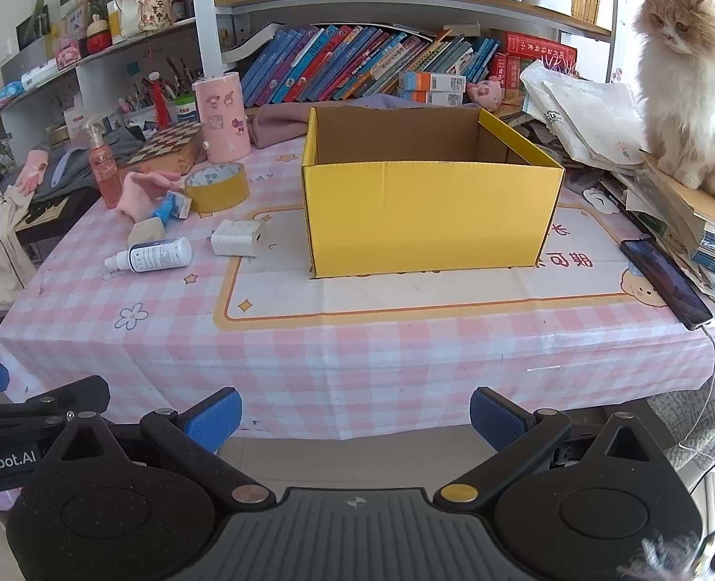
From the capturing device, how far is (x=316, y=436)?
412 millimetres

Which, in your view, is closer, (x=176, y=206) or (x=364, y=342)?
(x=364, y=342)

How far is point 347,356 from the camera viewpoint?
0.297 metres

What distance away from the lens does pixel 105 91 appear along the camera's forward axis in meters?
0.717

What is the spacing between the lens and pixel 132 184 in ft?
1.332

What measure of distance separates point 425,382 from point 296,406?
0.443ft

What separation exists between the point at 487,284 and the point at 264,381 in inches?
9.29

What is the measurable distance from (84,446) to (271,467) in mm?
972

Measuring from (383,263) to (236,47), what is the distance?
65.8 cm

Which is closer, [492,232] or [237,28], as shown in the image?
[492,232]

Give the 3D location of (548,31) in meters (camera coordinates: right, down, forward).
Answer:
(0.575, -0.791, 0.744)

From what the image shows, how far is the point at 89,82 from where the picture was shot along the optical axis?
63.6 cm

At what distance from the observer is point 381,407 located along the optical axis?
35.4 cm

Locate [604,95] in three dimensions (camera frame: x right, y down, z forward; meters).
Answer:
(0.566, -0.458, 0.580)

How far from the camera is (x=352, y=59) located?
69.7cm

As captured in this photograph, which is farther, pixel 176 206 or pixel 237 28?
pixel 237 28

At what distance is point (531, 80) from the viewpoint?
1.856ft

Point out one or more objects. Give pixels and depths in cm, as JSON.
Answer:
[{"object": "yellow box", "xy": [432, 217], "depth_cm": 30.8}]
